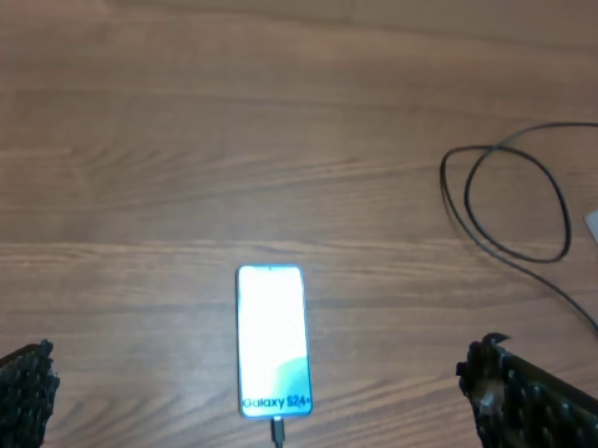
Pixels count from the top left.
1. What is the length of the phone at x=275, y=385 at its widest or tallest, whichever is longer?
About 15.7 centimeters.
